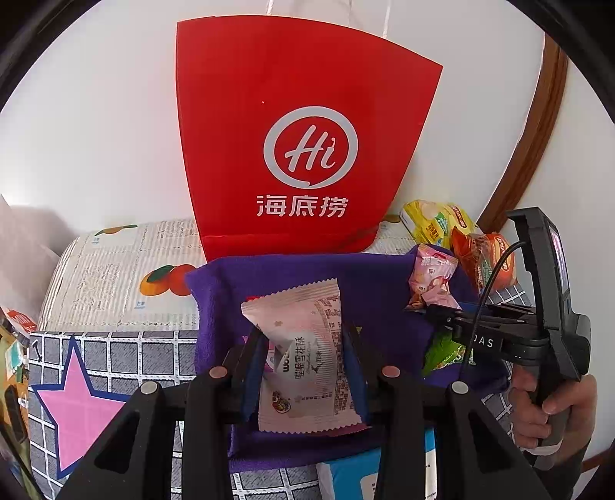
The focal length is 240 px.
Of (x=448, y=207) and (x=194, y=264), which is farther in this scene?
(x=448, y=207)

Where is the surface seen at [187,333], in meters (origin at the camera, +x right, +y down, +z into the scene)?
(-0.122, 0.070, 0.220)

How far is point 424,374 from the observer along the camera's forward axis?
220 millimetres

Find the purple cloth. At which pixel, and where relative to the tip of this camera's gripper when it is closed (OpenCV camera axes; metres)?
[377,292], offset (0.093, -0.003, 0.153)

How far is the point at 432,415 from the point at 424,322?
237 millimetres

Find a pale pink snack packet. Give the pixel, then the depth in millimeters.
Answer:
(307, 358), 97 millimeters

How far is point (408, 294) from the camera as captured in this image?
28.8cm

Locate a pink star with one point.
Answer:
(73,408)

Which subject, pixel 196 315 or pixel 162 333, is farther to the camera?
pixel 196 315

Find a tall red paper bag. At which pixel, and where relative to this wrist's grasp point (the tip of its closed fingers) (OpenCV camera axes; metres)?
(299, 145), offset (-0.003, -0.138, 0.052)

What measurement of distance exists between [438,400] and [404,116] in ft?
0.721

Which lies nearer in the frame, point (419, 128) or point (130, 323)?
point (419, 128)

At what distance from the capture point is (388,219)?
0.413m

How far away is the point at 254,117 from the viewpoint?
0.156 meters

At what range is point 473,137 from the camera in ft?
1.078

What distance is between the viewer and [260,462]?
129 mm

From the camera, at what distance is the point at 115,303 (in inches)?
8.76

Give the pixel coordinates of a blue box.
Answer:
(353, 477)

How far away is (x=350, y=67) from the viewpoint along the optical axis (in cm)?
13.0

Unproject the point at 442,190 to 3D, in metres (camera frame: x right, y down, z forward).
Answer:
(0.300, -0.163, 0.427)

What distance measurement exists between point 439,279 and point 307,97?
0.819ft

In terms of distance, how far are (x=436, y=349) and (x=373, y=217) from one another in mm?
172
